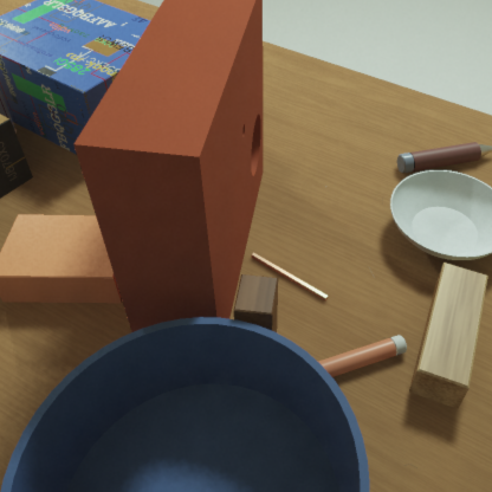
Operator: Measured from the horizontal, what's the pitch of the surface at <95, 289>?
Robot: About 90 degrees
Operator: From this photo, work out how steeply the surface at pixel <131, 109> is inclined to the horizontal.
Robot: About 0 degrees
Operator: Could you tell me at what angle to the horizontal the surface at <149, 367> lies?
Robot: About 89 degrees
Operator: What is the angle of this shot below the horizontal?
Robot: About 49 degrees
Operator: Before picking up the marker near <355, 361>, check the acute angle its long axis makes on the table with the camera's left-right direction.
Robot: About 17 degrees
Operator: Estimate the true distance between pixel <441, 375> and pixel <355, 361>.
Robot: About 59 millimeters
